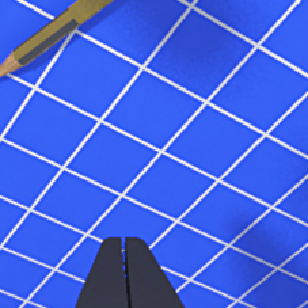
Measured from the camera, the spot at (99, 164) is 24.1 cm away.
In this photo, of the spot at (28, 204) and the spot at (32, 90), the more distant one is the spot at (28, 204).
The depth of the spot at (94, 117) is 22.6 cm.
The direct distance between the spot at (99, 164) and the spot at (94, 117) works out to 2.4 cm.
